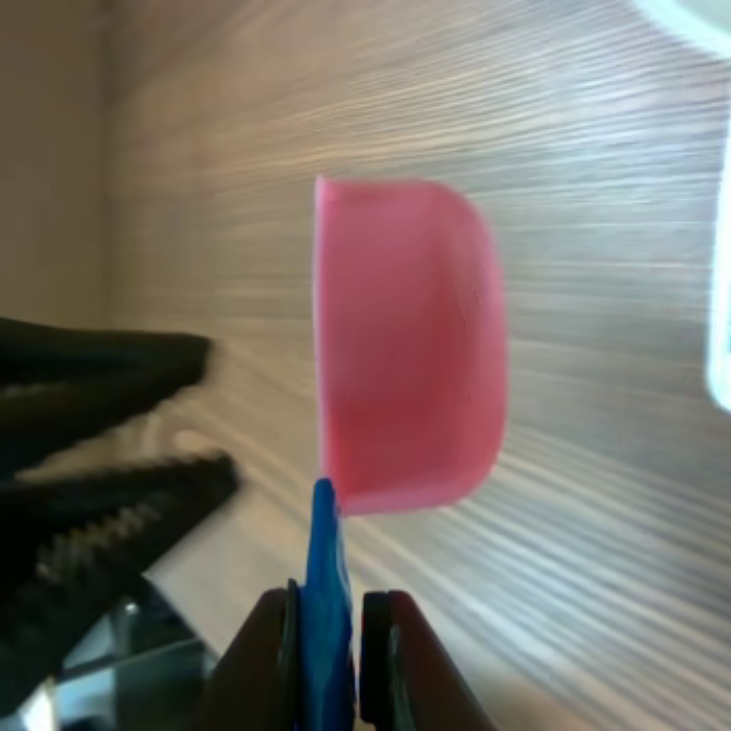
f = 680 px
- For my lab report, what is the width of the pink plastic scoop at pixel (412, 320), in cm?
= 3.3
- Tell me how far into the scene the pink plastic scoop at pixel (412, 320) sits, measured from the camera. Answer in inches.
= 4.6
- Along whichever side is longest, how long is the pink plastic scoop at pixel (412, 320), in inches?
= 2.3
